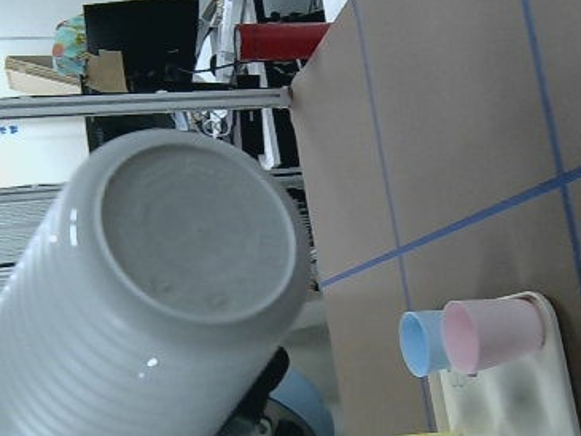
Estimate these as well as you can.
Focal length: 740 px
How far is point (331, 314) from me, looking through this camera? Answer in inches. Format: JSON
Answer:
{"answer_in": 54.9}
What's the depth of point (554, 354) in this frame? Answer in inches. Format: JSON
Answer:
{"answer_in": 27.7}
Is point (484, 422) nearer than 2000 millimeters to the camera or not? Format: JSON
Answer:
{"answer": true}
